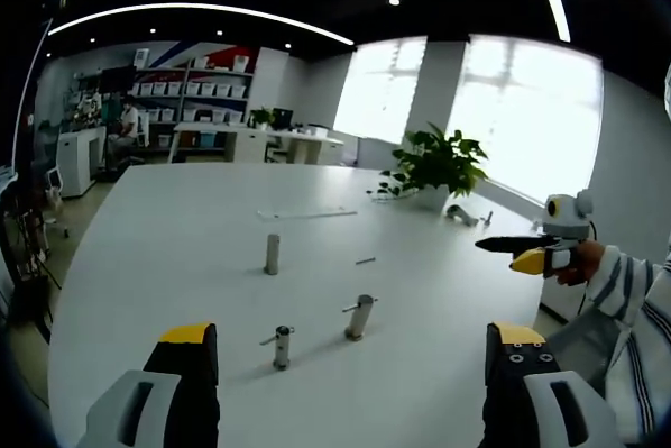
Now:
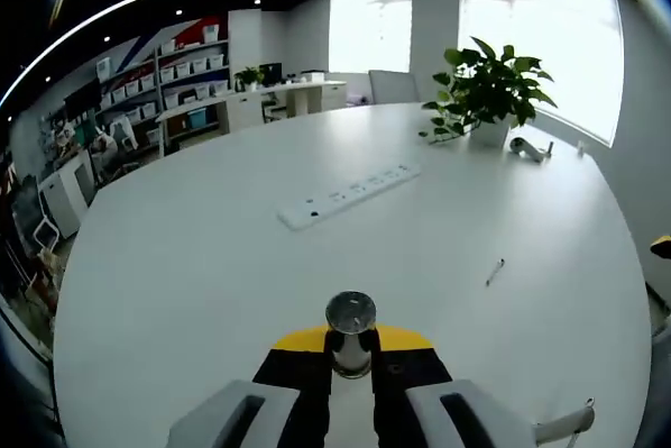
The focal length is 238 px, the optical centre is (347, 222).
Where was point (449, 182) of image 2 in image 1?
[369, 221]
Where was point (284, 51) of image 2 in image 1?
[299, 100]
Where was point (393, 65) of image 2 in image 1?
[388, 136]
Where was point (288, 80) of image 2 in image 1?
[295, 129]
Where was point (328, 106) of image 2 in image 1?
[323, 161]
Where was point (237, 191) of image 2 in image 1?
[236, 196]
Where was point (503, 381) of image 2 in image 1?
[343, 299]
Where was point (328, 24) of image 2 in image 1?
[343, 84]
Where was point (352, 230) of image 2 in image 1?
[293, 227]
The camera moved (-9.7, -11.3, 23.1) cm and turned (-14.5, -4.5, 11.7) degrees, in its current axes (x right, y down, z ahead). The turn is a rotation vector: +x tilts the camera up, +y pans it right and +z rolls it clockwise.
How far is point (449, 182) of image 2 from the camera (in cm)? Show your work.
Same point in image 1: (369, 221)
Lens distortion: too large to triangulate
Depth ~ 41.5 cm
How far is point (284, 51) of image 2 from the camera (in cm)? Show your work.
Same point in image 1: (299, 100)
Lens distortion: too large to triangulate
Depth ~ 402.4 cm
